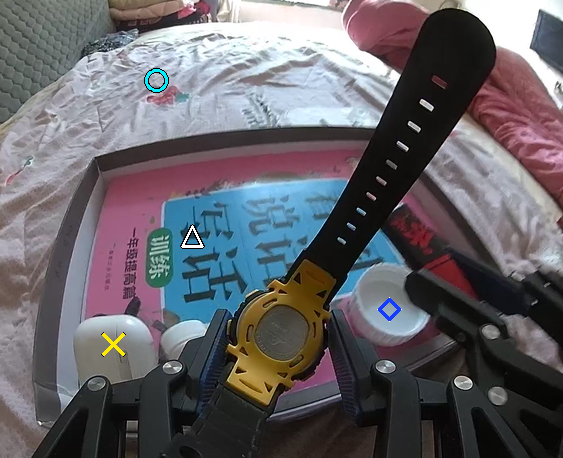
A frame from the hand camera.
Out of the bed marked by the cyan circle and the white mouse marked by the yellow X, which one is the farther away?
bed
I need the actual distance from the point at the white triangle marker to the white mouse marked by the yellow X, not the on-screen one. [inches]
4
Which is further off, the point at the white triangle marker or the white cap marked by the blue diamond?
point at the white triangle marker
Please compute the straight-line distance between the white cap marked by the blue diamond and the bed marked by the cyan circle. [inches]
20
